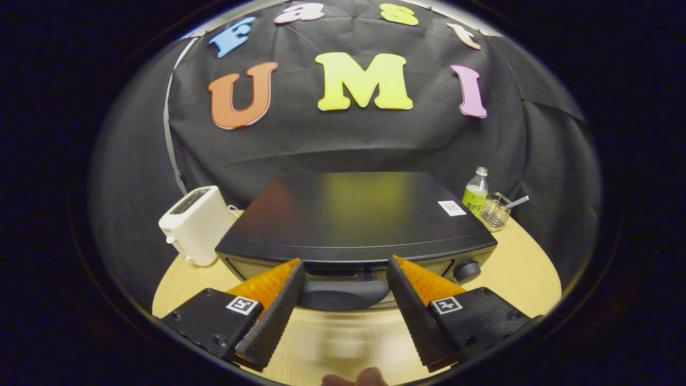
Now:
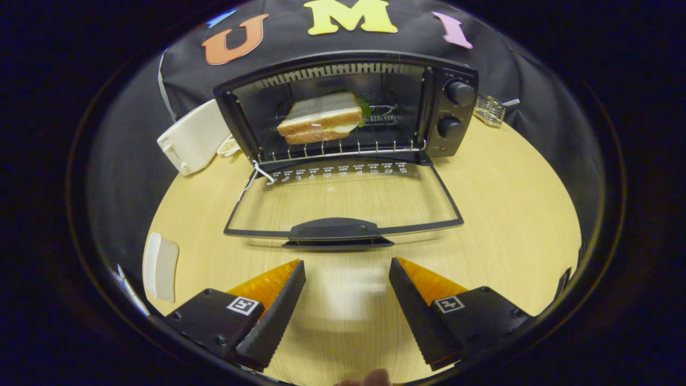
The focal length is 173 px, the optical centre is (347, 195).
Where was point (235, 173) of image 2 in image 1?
hidden
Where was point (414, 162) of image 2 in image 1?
hidden
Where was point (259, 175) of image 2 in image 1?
hidden
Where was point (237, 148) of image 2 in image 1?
hidden
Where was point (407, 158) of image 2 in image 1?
hidden
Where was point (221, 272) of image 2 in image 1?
out of view
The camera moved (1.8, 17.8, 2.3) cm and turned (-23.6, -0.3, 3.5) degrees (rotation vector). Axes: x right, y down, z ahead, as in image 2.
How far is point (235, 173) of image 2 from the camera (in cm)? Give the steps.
Match in image 1: hidden, so can't triangulate
Depth by eye ≈ 30.9 cm
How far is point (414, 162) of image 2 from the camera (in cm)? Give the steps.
Match in image 1: hidden, so can't triangulate
Depth by eye ≈ 24.5 cm
